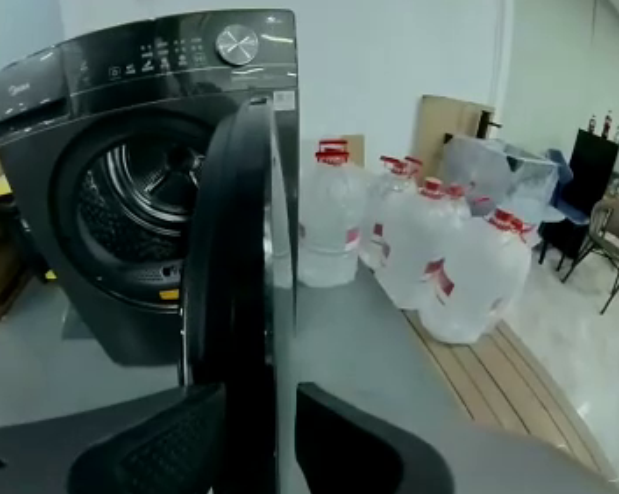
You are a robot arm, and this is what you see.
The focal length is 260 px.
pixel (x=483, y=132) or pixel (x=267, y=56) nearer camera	pixel (x=267, y=56)
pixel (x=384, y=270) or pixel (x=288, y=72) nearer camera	pixel (x=288, y=72)
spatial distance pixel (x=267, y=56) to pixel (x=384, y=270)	33.6 in
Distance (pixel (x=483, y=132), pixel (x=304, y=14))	46.2 in
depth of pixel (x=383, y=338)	33.3 in
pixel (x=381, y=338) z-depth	33.2 in
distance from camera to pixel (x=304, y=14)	36.5 in
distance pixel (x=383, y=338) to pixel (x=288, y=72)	31.1 in
